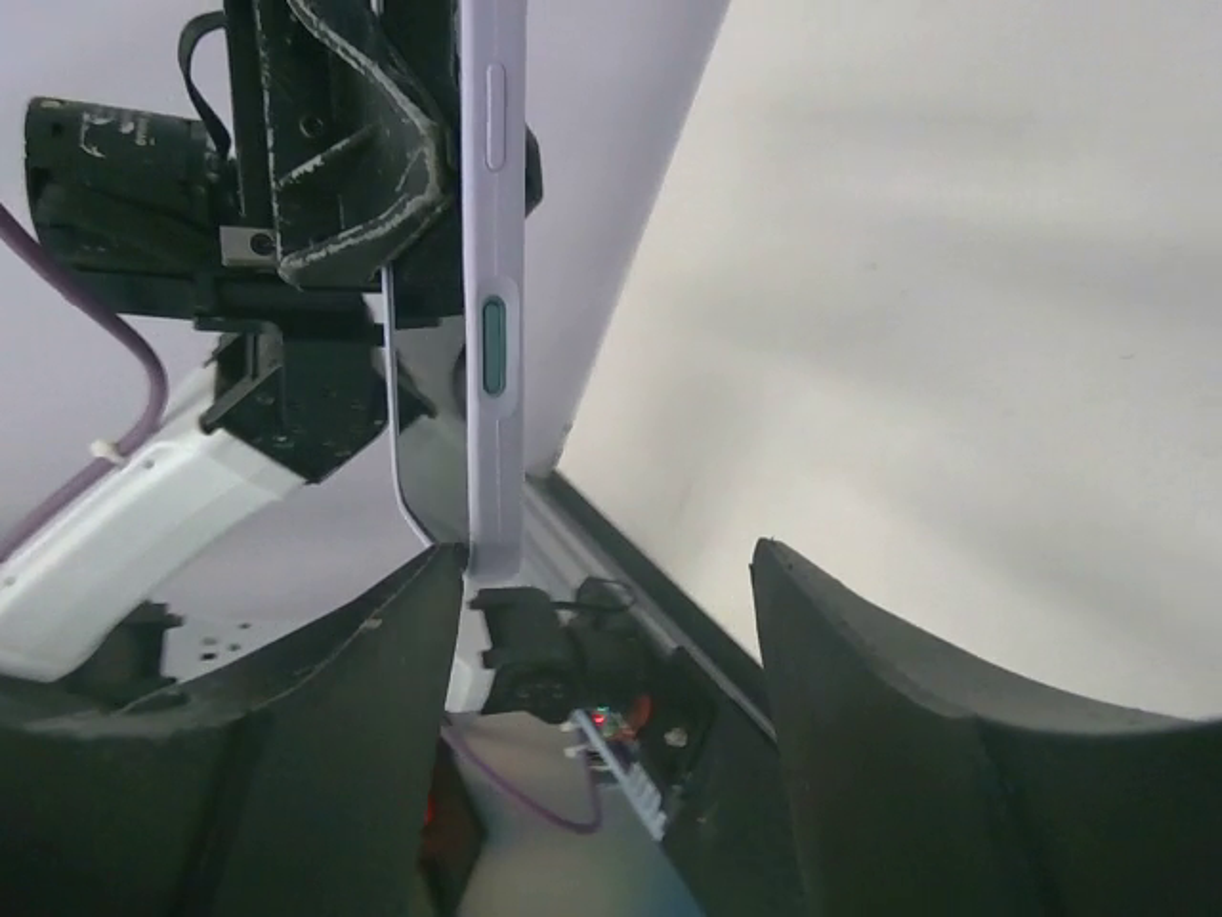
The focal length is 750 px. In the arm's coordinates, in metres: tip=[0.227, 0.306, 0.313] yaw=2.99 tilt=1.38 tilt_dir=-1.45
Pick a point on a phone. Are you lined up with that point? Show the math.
Phone: pixel (478, 501)
Where the gripper would land if lowered straight down: (1185, 653)
Error right in the image ≈ -0.013 m
Error up in the image ≈ 0.011 m
Image right, in the arm's axes = (cos(yaw), sin(yaw)) = (cos(2.99), sin(2.99)) = (-0.989, 0.151)
Image up, in the arm's axes = (-sin(yaw), cos(yaw)) = (-0.151, -0.989)
Move = error right * image right + error up * image up = -0.013 * (-0.989, 0.151) + 0.011 * (-0.151, -0.989) = (0.011, -0.013) m
New position = tip + move = (0.227, 0.306) + (0.011, -0.013) = (0.238, 0.293) m
Length of the move = sqrt(0.011^2 + (-0.013)^2) = 0.017 m
Lined up (within 0.02 m)? 0.017 < 0.02, so yes
